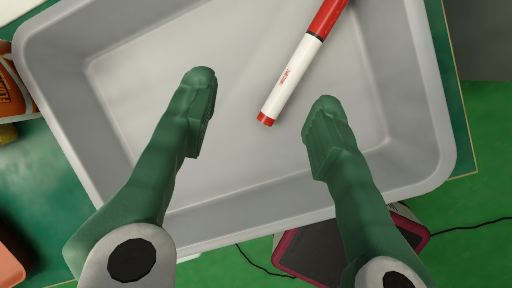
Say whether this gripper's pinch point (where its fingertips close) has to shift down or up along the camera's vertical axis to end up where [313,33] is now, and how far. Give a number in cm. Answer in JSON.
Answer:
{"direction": "up", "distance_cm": 7.2}

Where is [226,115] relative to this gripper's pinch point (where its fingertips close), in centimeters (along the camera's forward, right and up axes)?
(11.9, -3.3, 0.9)

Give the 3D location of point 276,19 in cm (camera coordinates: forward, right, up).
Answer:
(22.4, 1.8, 11.2)

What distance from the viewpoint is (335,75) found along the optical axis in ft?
0.755

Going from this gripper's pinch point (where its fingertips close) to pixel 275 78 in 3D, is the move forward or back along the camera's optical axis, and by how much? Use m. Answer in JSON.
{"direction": "forward", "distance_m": 0.104}

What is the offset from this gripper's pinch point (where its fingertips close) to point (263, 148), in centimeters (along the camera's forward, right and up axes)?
(12.3, 0.4, -2.4)

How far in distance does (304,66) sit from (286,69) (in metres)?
0.016

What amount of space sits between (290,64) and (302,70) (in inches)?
0.46

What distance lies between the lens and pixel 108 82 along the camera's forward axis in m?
0.261

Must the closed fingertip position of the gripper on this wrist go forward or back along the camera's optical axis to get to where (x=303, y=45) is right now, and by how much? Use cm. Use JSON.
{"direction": "forward", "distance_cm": 7.8}

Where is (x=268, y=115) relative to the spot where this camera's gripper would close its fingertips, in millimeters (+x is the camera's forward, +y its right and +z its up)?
(97, 8, 7)

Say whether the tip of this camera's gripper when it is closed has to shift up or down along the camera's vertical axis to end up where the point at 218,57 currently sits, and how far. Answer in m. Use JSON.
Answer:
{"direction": "up", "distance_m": 0.063}

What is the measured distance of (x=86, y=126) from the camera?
0.834ft

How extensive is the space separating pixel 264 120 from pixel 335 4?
0.111 meters

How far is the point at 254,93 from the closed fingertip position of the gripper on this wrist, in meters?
0.114

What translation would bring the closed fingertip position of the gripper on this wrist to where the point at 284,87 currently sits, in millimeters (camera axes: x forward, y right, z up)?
(88, 22, 31)

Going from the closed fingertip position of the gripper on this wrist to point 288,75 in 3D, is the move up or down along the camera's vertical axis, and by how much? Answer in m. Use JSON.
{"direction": "up", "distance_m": 0.040}

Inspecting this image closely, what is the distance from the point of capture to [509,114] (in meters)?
0.894

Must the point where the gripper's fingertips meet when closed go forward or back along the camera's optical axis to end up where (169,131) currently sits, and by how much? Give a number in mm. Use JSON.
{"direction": "back", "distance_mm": 45}

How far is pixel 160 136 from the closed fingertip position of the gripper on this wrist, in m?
0.063
